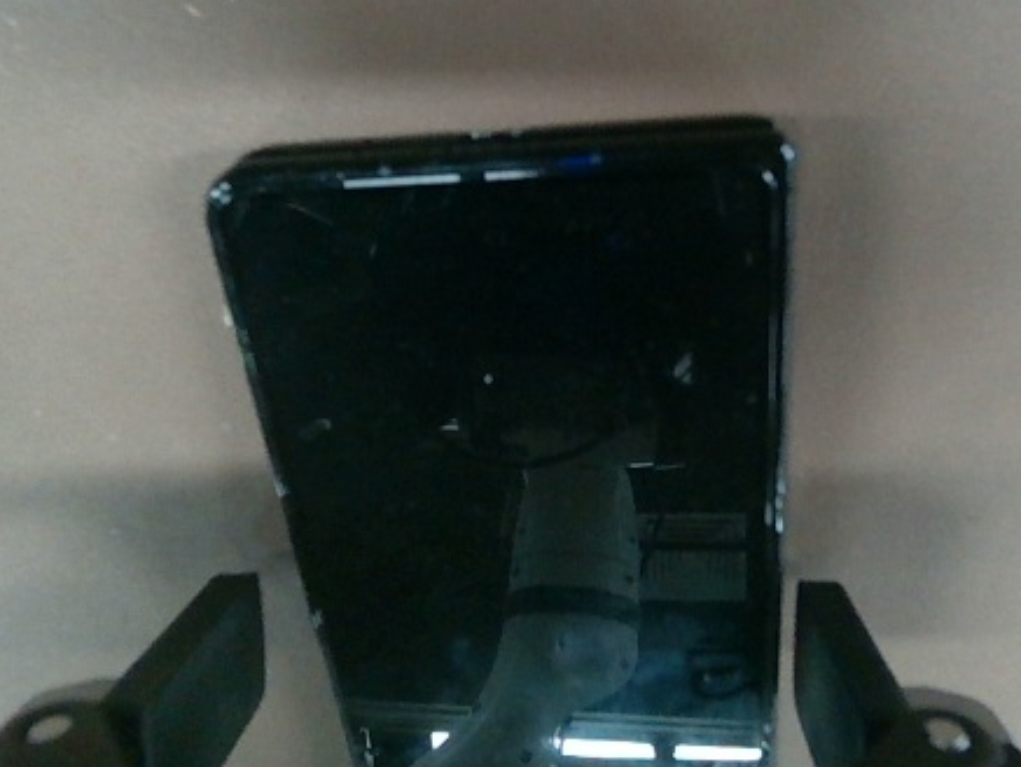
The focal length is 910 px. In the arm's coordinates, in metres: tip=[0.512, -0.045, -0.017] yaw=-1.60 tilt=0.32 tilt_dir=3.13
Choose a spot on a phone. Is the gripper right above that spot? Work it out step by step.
Phone: at (510, 337)
Spot straight below the gripper: (537, 601)
Gap right in the image ≈ 0.000 m
Gap up in the image ≈ 0.066 m
Image right, in the arm's axes = (cos(yaw), sin(yaw)) = (cos(-1.60), sin(-1.60)) = (-0.029, -1.000)
Image up, in the arm's axes = (-sin(yaw), cos(yaw)) = (1.000, -0.029)
Move = gap right * image right + gap up * image up = 0.000 * (-0.029, -1.000) + 0.066 * (1.000, -0.029) = (0.066, -0.002) m
Goal = tip + move = (0.512, -0.045) + (0.066, -0.002) = (0.578, -0.047) m
Distance to move = sqrt(0.066^2 + (-0.002)^2) = 0.066 m
Lined up (within 0.02 m)? 0.066 >= 0.02, so no
